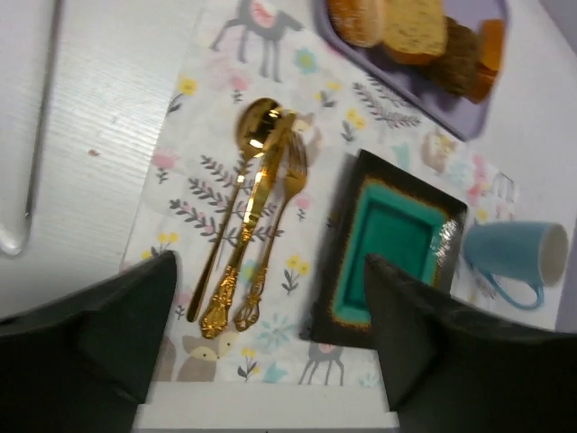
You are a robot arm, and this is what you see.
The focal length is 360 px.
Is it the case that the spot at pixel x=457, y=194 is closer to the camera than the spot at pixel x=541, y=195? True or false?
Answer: true
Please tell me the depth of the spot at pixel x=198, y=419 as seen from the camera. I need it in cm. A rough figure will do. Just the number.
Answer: 32
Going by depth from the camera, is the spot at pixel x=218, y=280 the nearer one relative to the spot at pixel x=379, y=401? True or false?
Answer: true
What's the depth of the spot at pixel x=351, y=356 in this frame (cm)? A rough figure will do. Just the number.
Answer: 41
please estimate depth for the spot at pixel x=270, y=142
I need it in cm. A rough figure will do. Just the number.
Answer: 33
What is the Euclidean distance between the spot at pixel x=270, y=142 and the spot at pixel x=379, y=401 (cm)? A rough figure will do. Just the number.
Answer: 35
